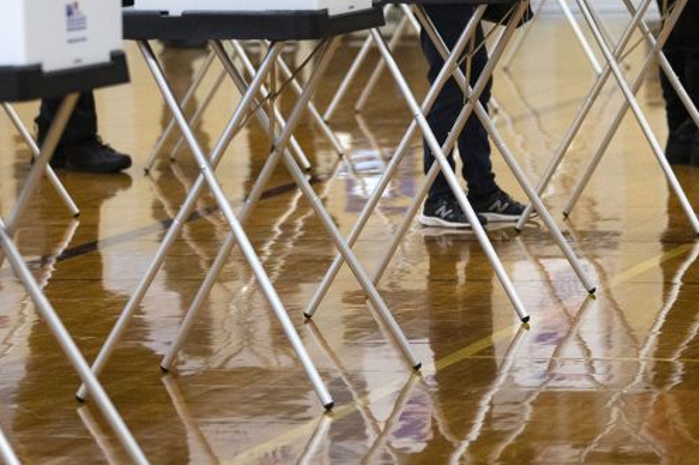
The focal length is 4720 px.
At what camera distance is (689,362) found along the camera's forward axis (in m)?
11.5

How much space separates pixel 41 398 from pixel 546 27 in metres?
24.0

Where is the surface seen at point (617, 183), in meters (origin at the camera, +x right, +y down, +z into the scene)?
(1.03, -0.19, 18.14)

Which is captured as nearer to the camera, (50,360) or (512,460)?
(512,460)

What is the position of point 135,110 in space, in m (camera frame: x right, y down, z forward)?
(-1.09, -0.62, 24.05)

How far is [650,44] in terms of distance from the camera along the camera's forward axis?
15753mm

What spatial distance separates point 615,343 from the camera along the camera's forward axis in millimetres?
12075

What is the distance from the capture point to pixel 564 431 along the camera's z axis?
1018 centimetres

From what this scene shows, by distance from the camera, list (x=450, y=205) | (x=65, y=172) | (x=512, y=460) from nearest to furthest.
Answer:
(x=512, y=460)
(x=450, y=205)
(x=65, y=172)

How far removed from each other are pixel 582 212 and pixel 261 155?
4.45 m

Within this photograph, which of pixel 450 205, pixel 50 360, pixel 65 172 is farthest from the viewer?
pixel 65 172

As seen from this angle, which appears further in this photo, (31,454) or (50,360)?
(50,360)

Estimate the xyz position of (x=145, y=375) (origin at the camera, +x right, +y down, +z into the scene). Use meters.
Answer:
(-0.50, 0.35, 11.53)

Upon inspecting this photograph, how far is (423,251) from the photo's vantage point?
15.1m

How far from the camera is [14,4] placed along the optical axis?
8300 millimetres

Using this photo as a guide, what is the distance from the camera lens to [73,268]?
48.4 feet

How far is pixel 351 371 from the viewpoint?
37.9 ft

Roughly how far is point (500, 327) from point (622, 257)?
2.23 meters

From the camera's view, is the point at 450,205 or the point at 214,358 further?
the point at 450,205

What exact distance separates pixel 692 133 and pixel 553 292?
561cm

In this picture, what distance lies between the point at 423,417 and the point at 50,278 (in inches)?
160

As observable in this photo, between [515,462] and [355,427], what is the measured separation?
78 cm

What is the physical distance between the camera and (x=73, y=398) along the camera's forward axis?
11.1 metres
